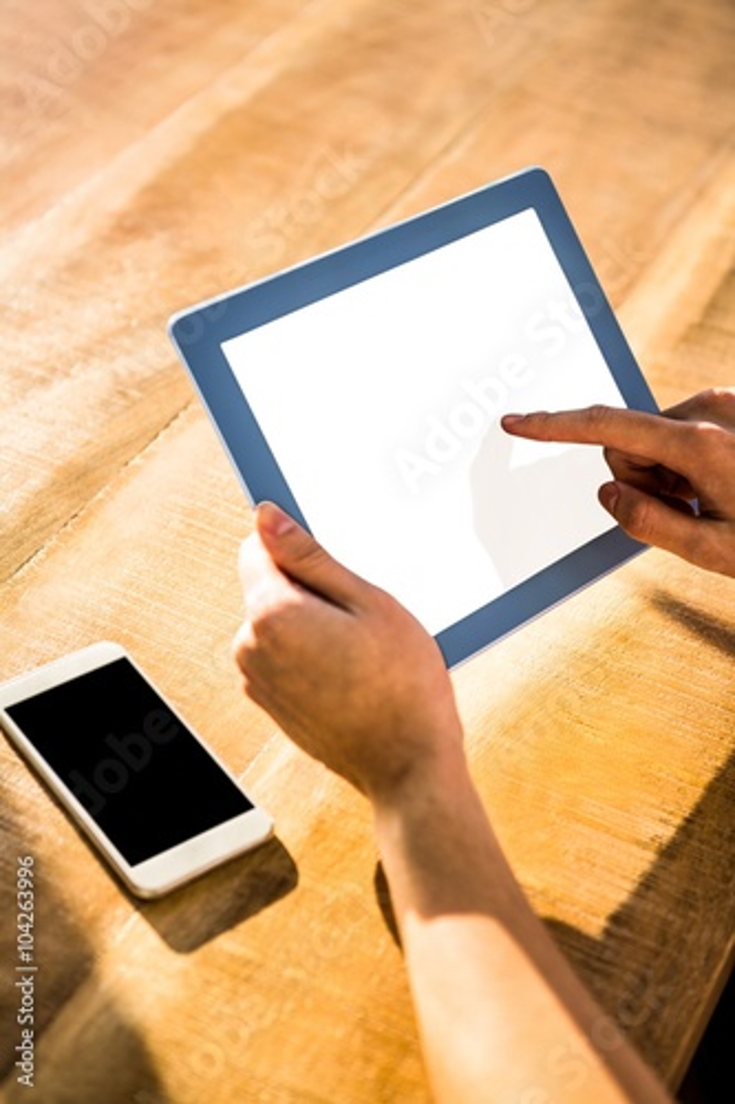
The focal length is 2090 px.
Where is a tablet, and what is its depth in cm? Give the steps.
Pixel: (427, 407)
Endpoints: (316, 261), (572, 588)
Size in the image = sqrt((572 - 316)**2 + (588 - 261)**2) = 415 px
True size ~ 20.5 cm
Distance = focal length * true size / size in the image = 2090 * 20.5 / 415 = 103.2 cm
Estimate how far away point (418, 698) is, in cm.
93.6
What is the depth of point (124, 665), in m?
1.053
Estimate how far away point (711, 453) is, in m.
1.061
